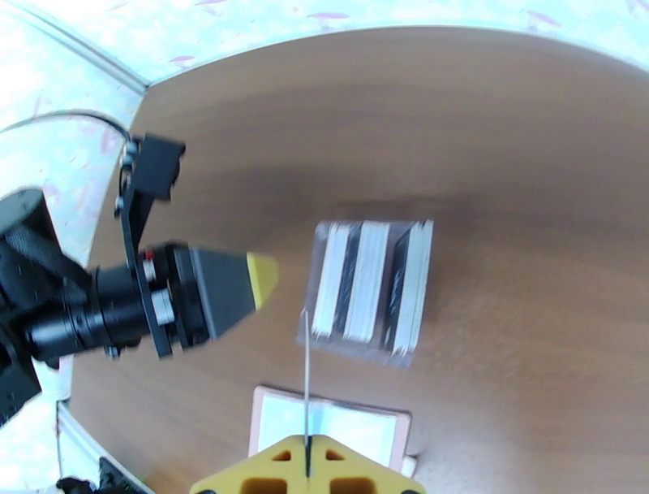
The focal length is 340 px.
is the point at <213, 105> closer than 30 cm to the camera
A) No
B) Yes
A
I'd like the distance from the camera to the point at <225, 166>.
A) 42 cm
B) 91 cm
A
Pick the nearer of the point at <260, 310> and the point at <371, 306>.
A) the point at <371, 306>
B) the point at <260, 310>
A
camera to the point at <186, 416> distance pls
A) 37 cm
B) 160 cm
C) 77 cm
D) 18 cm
A
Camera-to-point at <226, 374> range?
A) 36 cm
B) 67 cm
A
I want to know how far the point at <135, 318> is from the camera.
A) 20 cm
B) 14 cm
A
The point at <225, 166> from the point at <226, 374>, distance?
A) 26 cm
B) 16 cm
A
